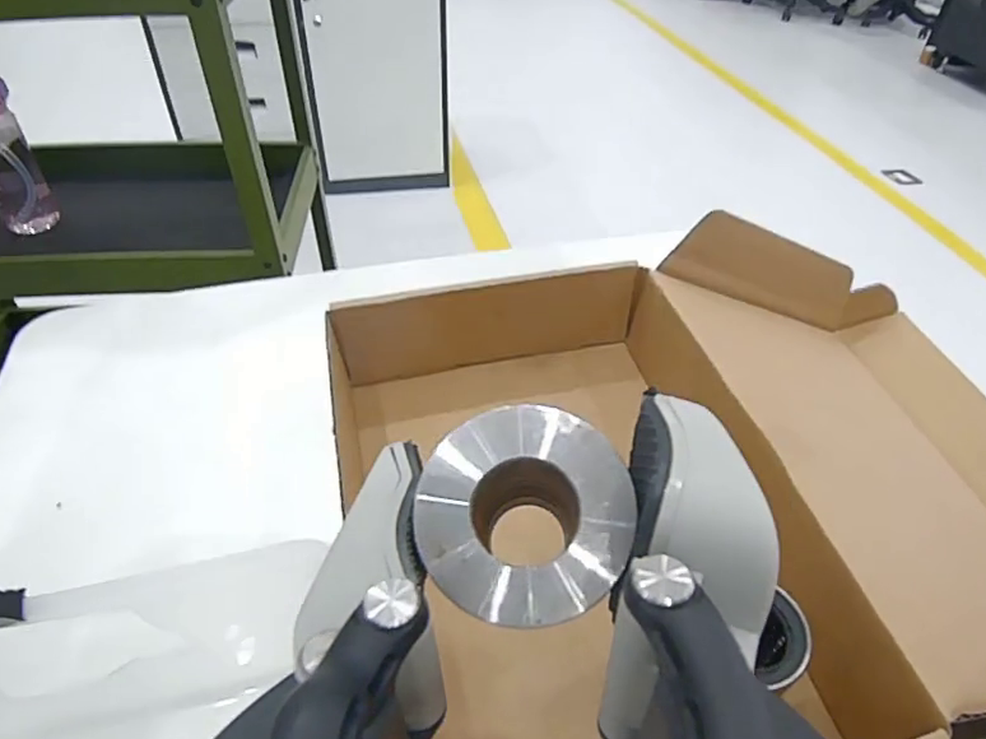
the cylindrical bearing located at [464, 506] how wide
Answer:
0.04m
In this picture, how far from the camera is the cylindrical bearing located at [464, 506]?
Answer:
0.11m
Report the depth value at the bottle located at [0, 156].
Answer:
0.81m
